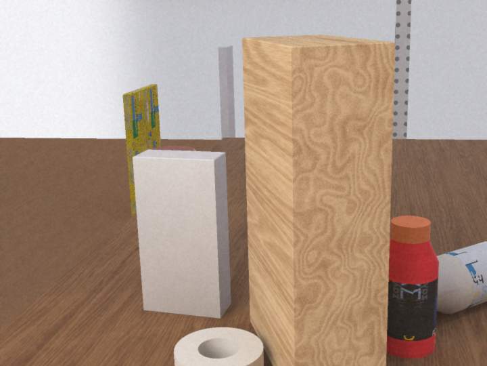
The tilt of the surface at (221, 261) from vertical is 0°.
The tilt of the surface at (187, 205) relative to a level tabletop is 90°.
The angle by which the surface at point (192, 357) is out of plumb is 90°.
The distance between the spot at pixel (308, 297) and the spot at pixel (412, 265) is 10.8 centimetres.
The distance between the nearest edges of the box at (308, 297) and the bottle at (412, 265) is 2.5 centimetres.
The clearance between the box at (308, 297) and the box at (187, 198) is 2.8 centimetres.
